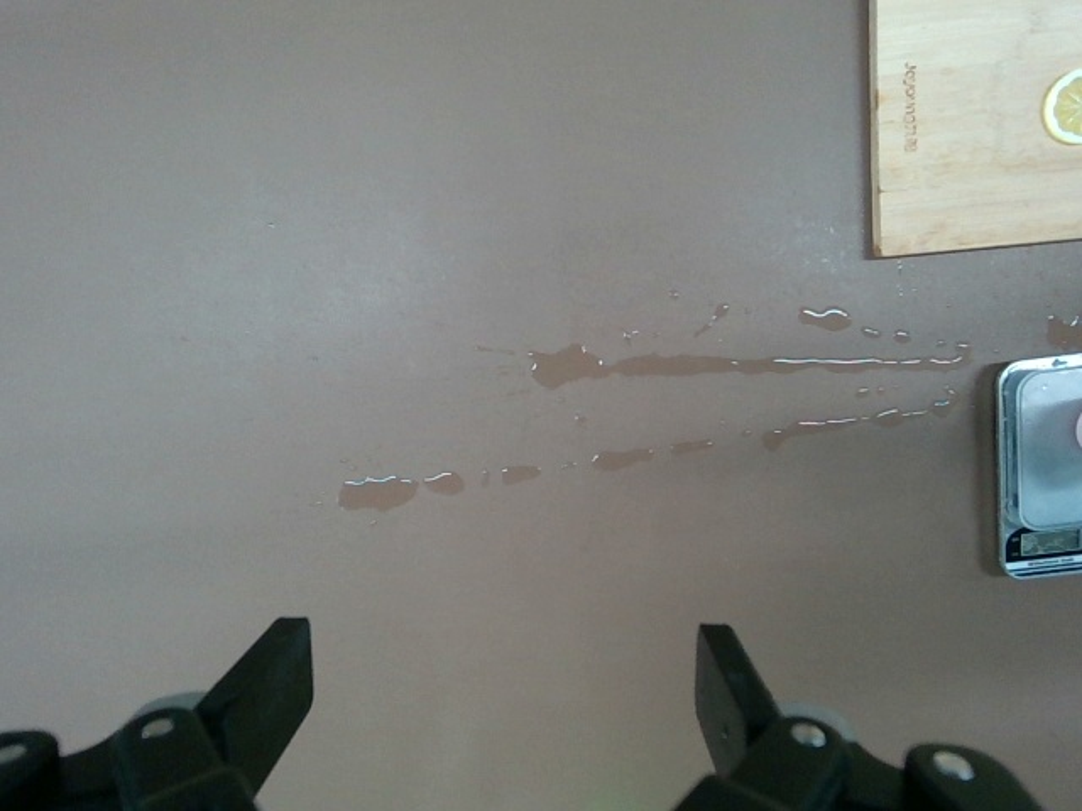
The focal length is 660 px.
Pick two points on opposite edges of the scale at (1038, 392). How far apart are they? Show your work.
Actual size: about 20.3 cm
Edges: (1038, 359), (1038, 576)
Size in the image = 576 - 359 = 217 px
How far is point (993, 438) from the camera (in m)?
0.600
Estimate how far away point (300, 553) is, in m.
0.624
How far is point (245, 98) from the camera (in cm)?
55.8
